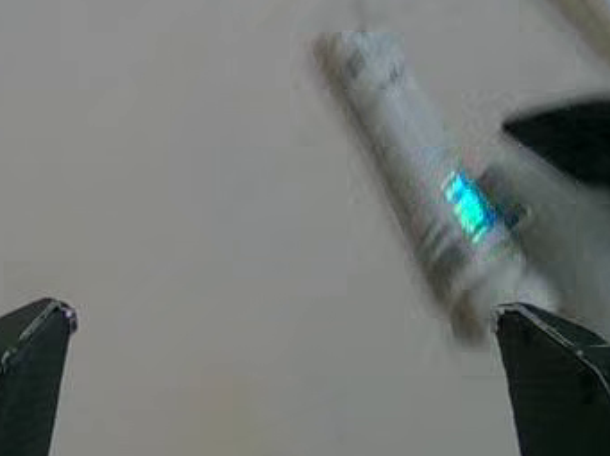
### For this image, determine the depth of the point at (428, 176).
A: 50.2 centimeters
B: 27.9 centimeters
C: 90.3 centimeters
B

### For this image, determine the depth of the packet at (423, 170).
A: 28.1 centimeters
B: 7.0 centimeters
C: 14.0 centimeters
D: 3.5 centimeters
A

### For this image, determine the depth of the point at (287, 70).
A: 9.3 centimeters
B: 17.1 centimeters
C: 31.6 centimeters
C

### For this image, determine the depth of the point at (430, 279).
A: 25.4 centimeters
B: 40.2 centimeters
A

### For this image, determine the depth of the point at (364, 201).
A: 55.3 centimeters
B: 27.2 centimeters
B

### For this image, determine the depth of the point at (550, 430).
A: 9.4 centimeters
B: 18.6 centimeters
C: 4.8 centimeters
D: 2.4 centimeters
A

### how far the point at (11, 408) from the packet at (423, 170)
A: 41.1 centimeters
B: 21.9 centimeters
B

